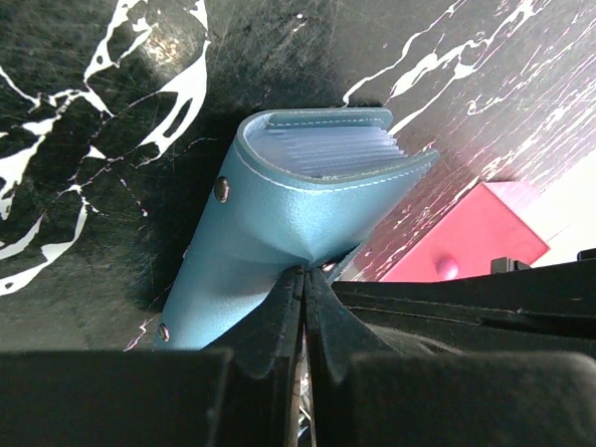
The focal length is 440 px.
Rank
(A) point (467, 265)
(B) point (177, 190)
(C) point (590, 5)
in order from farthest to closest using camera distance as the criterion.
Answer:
(A) point (467, 265) → (C) point (590, 5) → (B) point (177, 190)

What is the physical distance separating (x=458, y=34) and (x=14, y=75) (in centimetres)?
13.3

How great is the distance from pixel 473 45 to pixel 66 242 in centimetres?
15.0

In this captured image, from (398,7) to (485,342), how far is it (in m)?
0.10

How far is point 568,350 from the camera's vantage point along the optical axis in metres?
0.12

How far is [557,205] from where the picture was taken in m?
0.80

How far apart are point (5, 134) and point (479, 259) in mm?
353

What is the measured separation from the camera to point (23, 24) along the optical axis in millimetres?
65

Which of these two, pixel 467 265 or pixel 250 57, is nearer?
pixel 250 57

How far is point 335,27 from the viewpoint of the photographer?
10.7cm

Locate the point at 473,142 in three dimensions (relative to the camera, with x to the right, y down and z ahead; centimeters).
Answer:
(10.6, -4.9, 25.7)

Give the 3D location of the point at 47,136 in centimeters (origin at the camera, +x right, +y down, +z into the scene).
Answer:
(-4.7, -1.7, 8.3)

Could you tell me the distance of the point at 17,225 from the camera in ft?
0.31

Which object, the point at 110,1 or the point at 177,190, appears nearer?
the point at 110,1

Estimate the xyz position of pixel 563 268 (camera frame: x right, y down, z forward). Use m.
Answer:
(0.082, 0.014, 0.131)

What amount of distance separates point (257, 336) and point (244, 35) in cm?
6.2

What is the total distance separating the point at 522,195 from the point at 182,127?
398 mm

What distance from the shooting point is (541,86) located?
0.25 meters

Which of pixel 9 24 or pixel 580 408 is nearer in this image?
pixel 580 408

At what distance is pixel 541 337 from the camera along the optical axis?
0.12 meters

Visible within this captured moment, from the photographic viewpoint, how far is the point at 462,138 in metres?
0.24

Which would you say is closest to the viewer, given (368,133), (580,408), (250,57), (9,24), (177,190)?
(580,408)

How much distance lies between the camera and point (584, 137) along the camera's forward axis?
545mm
